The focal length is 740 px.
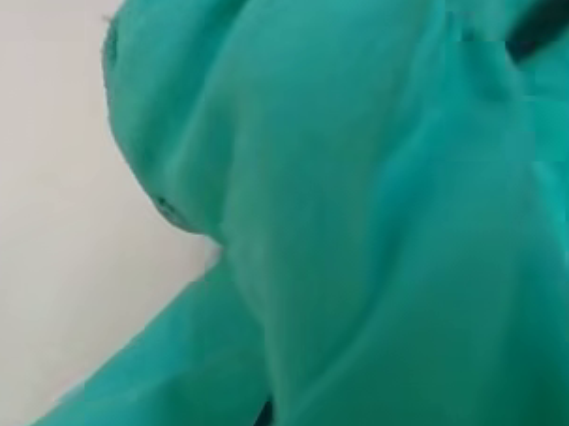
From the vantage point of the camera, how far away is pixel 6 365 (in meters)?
0.28

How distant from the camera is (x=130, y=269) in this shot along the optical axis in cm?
29.8

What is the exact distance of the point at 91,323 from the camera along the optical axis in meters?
0.28

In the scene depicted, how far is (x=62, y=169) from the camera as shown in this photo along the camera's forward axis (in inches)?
13.54

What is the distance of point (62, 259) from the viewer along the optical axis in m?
0.31

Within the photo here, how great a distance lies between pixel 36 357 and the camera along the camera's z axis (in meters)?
0.28

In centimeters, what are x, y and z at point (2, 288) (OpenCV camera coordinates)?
(-11.4, 3.1, 30.5)

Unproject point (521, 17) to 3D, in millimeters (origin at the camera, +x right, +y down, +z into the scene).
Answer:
(80, -66, 250)

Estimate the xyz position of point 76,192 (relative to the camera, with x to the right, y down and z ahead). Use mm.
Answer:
(-92, -9, 334)

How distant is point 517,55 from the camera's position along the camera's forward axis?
0.822 ft

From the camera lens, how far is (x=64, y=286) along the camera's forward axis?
0.30 meters

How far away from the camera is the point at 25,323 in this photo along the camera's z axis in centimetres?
29.1
